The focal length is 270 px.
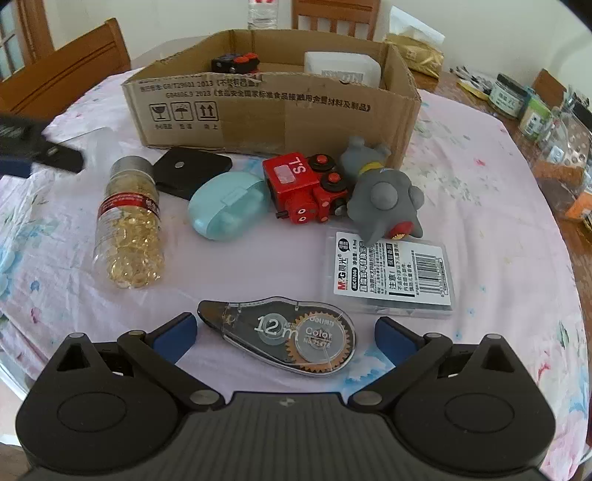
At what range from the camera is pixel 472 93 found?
1.329 feet

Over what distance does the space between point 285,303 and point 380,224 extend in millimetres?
74

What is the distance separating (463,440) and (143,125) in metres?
0.296

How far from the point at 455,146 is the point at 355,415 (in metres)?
0.325

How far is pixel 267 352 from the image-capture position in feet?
0.444

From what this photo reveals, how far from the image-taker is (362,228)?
0.552ft

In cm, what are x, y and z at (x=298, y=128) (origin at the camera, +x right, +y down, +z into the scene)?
(0.9, -9.6, 19.7)

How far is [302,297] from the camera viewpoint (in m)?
0.157

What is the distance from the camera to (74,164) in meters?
0.145

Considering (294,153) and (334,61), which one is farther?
(334,61)

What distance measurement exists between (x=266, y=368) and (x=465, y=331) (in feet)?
0.419

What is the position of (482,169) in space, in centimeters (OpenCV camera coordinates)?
(22.1, -9.6, 24.4)

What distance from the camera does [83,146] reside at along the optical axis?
247 mm

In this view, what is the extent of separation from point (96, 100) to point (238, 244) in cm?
42.0

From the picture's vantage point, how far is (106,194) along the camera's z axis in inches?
5.88

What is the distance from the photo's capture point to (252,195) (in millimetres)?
178

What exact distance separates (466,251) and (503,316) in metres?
0.059

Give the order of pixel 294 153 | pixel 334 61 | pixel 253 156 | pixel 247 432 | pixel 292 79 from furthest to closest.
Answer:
pixel 334 61 > pixel 253 156 > pixel 294 153 > pixel 292 79 > pixel 247 432

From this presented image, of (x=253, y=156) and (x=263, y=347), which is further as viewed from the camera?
(x=253, y=156)

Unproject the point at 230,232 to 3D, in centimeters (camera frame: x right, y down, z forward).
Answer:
(-3.6, -1.4, 17.2)

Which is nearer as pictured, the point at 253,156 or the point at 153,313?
the point at 153,313

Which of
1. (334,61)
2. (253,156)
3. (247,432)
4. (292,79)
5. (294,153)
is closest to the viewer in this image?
(247,432)

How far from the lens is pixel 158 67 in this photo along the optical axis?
0.703ft
